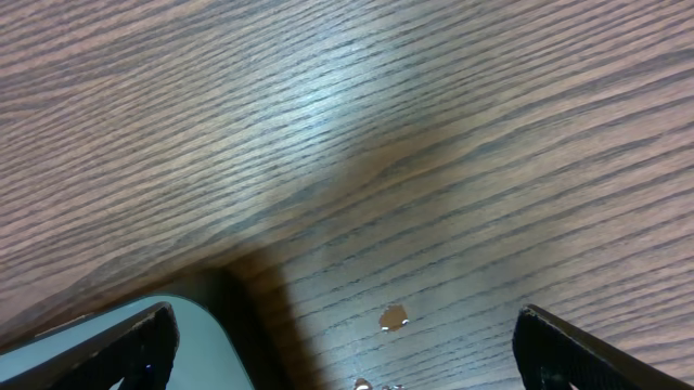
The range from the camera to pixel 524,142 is 153 millimeters.
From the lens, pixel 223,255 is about 172 millimeters away.
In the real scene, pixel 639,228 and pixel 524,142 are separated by 65 millimeters, point to point.
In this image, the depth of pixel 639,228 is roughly 156 millimeters.
